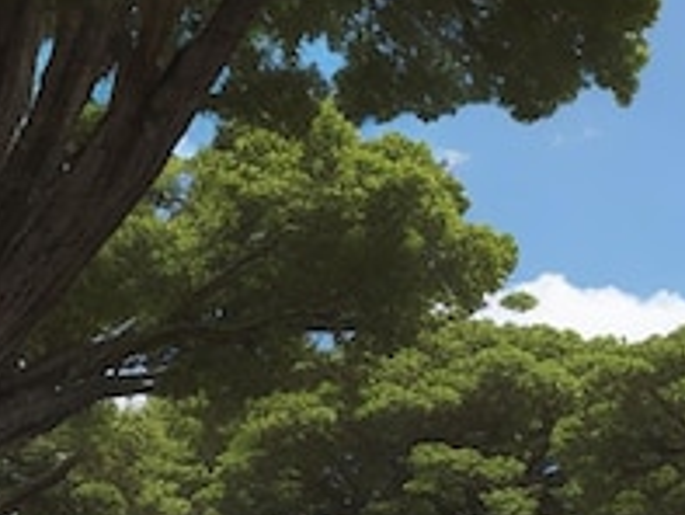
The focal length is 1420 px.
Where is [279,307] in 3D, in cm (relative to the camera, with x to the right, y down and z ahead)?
(-43, 37, 1028)

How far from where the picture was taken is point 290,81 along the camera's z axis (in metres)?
9.43

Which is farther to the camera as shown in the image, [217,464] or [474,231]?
[217,464]

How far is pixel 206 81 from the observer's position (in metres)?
7.68

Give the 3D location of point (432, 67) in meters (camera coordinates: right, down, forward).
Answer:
(0.61, -1.23, 9.45)

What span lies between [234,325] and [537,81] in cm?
260

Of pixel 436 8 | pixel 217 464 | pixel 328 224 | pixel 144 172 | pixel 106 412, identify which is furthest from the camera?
pixel 217 464

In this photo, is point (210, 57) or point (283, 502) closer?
point (210, 57)

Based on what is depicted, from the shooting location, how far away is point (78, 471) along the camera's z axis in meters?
17.7

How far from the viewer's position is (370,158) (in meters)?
11.8

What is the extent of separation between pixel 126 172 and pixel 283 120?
217 centimetres

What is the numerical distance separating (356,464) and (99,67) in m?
12.2

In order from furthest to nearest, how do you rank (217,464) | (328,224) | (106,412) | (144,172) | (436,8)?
(217,464)
(106,412)
(328,224)
(436,8)
(144,172)

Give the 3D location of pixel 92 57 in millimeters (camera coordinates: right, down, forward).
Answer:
(-1353, -1088, 8301)

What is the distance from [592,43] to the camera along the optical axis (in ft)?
29.4

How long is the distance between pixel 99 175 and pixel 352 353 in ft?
13.1

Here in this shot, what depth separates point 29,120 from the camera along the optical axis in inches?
313

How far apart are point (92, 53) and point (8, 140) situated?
2.23ft

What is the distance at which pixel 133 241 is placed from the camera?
40.1ft

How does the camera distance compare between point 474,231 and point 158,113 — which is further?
point 474,231

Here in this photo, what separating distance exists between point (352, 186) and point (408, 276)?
35.7 inches

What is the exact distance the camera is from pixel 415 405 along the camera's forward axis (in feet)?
62.0

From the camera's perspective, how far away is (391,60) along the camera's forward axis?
31.1 feet
